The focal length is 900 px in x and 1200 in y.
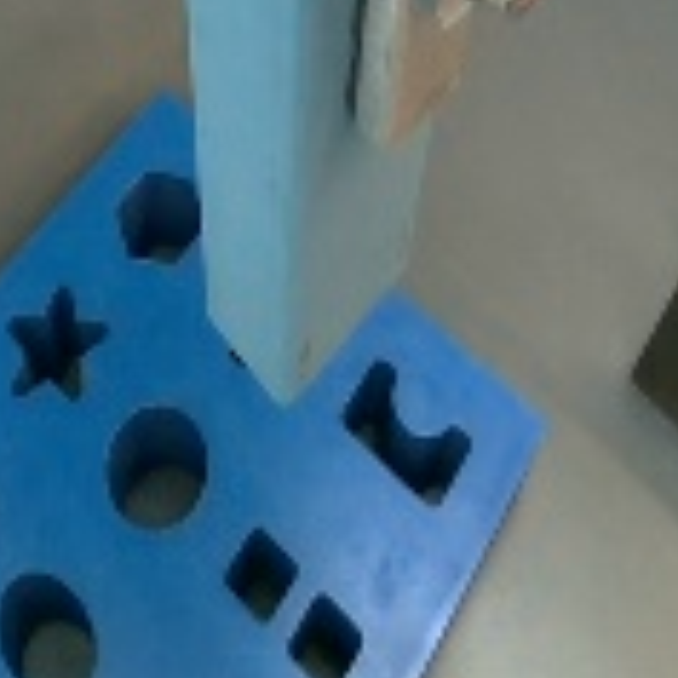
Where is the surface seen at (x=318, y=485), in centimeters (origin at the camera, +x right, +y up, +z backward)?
(-0.9, -4.6, -38.9)

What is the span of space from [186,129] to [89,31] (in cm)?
7.2

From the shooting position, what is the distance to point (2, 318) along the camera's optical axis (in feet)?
1.332

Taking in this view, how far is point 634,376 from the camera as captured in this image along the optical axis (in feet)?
1.549

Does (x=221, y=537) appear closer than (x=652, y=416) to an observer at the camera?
Yes

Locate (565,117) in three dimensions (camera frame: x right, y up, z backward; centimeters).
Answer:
(13.5, 10.0, -54.2)

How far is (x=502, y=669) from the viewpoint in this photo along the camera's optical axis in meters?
0.417

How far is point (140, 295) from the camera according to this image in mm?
416

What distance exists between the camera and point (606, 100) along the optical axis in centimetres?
55.0

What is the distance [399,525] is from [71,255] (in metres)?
0.179

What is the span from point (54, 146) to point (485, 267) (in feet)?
0.780

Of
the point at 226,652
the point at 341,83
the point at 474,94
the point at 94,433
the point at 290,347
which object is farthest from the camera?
the point at 474,94

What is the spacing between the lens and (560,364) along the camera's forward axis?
1.566 ft

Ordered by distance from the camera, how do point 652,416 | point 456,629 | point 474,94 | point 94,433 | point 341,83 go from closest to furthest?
point 341,83 → point 94,433 → point 456,629 → point 652,416 → point 474,94

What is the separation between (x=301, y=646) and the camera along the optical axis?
390 millimetres

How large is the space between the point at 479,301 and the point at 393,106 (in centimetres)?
35.7

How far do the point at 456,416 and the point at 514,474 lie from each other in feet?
0.099

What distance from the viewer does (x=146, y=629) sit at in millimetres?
361

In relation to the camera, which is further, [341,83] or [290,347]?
[290,347]

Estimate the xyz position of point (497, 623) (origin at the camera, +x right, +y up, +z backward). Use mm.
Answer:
(70, -95, -425)

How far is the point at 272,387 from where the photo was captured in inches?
7.66

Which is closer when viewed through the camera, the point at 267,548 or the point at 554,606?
the point at 267,548

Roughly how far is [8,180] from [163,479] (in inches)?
5.63
